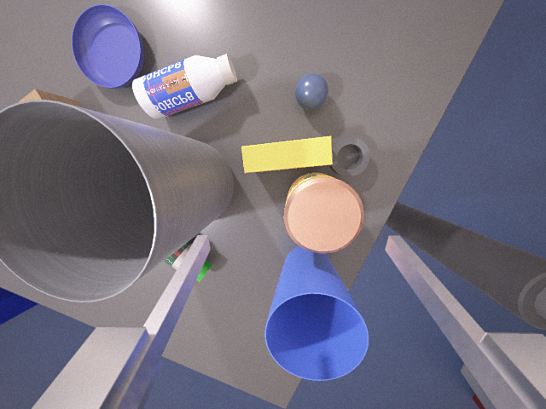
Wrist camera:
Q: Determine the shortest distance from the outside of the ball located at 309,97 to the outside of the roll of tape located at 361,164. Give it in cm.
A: 4.8 cm.
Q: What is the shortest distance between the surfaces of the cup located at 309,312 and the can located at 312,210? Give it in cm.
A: 2.5 cm.
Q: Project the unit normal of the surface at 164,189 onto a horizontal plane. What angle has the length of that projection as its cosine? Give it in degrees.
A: 0°.
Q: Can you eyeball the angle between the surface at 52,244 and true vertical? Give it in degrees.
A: 0°.
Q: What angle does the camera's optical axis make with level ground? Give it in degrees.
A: 77°.
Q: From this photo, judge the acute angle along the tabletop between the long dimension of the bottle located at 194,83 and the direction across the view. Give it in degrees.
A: 16°.
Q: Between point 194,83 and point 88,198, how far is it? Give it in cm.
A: 17.0 cm.
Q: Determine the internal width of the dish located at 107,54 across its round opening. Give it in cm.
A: 9.4 cm.
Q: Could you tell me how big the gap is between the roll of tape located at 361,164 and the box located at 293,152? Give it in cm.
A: 0.4 cm.
